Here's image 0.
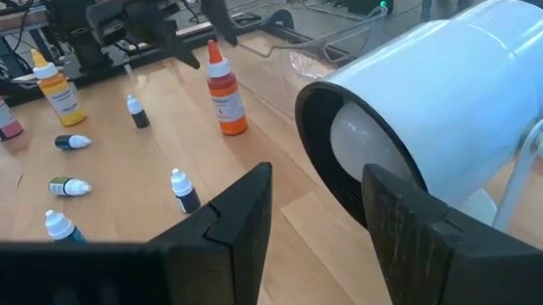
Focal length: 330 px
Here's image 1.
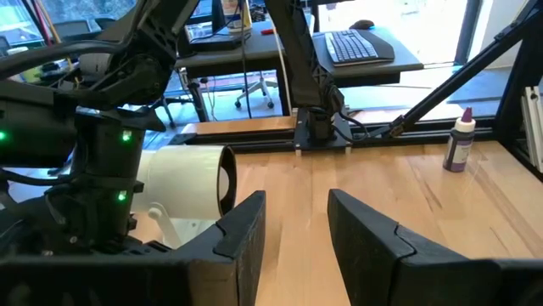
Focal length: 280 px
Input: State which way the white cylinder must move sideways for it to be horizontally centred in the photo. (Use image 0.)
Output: left
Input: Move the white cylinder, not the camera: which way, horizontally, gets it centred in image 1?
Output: right
